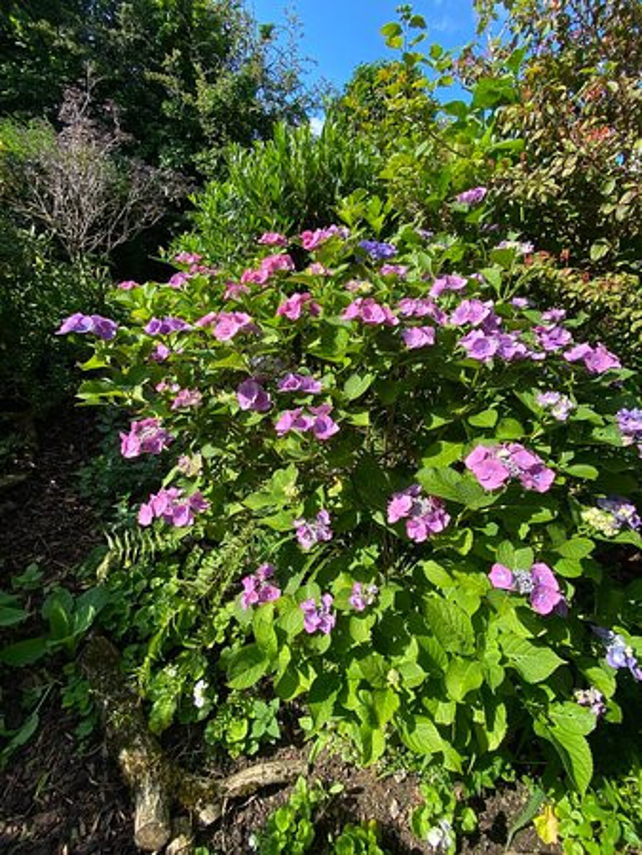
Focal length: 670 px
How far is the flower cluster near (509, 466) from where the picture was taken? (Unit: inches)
41.6 inches.
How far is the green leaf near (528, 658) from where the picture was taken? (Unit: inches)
43.3 inches.
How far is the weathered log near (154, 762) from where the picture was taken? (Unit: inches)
54.7 inches.
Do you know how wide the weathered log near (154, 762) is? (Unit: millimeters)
101 millimeters.
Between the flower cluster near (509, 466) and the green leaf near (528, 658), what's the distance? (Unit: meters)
0.324 meters.
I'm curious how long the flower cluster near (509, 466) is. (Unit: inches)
5.6 inches.
